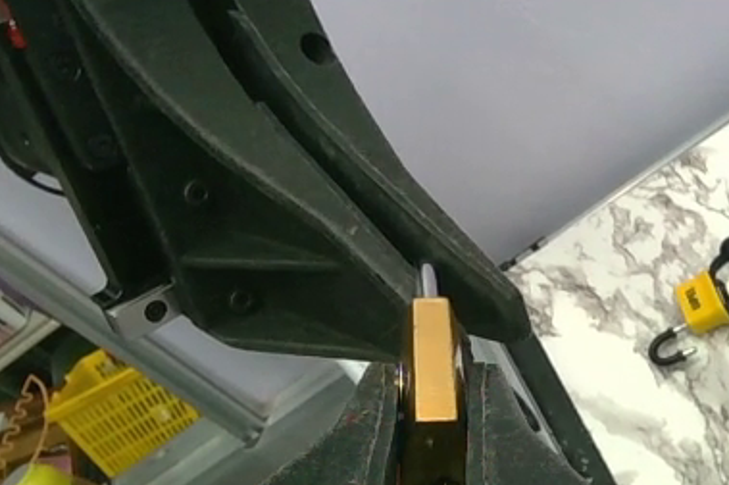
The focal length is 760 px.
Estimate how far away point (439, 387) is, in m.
0.122
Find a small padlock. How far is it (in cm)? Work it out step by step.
Location: (710, 303)
Endpoints: (680, 283), (722, 326)
Apparent size = sqrt((722 - 680)^2 + (326 - 283)^2) = 60 px
Physical size: about 5.0 cm
Depth = focal length * physical size / apparent size = 760 * 5.0 / 60 = 63.3 cm
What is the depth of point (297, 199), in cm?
15.5
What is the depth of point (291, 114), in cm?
16.8
